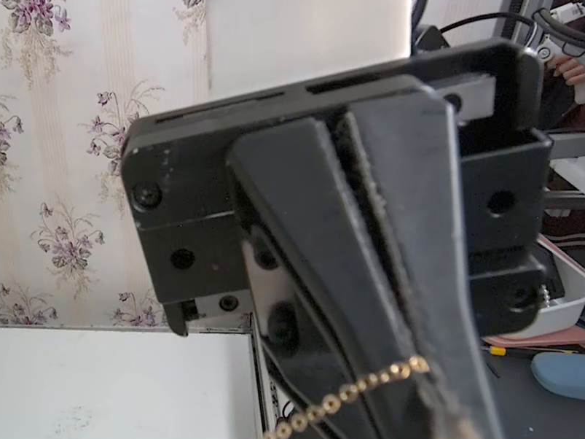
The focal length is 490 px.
Is the point at (130,195) located more distant from the camera compared to the point at (8,370)?
[A] No
[B] Yes
A
Can you tell how far the point at (268,28) is from the camera?
[A] 37.7 cm
[B] 11.5 cm
[C] 20.9 cm
B
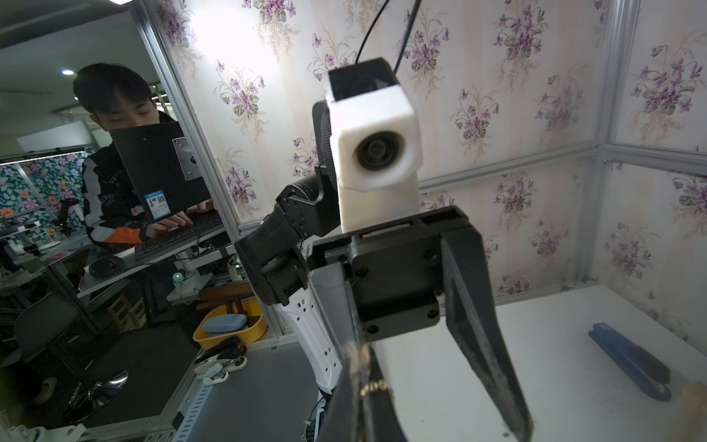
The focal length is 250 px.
Is the point at (422,304) located more distant from the camera compared to the point at (522,24)?
[A] No
[B] Yes
A
Can you tell how far the point at (602,136) is from the camera?
[A] 64.2 cm
[B] 40.4 cm
A
